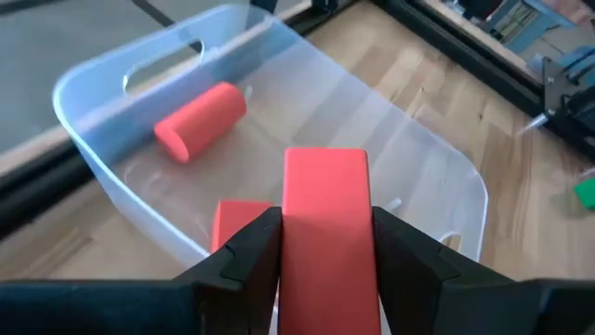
[INFO] gap fingertips the red bar located at (325,219): 14 millimetres
[INFO] fingers to the cylinder located at (200,119) forward along the gripper's pointing direction: 99 millimetres
[INFO] Up/down to aim the gripper at the cylinder located at (200,119) (camera frame): up
[INFO] lateral correction for the cylinder located at (200,119): left
